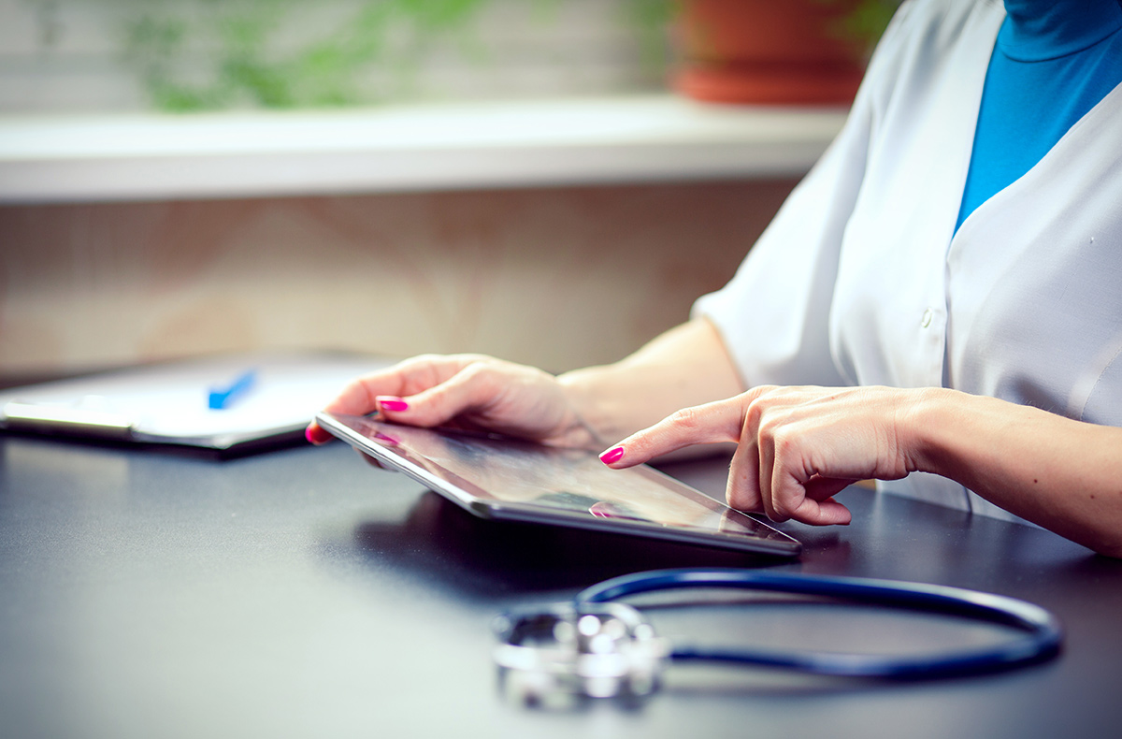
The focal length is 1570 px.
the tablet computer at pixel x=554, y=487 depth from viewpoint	0.833 m
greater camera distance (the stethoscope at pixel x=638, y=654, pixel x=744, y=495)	pixel x=744, y=495
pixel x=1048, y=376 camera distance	0.933 m
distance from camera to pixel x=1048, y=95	1.014 m
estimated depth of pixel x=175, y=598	0.763 m
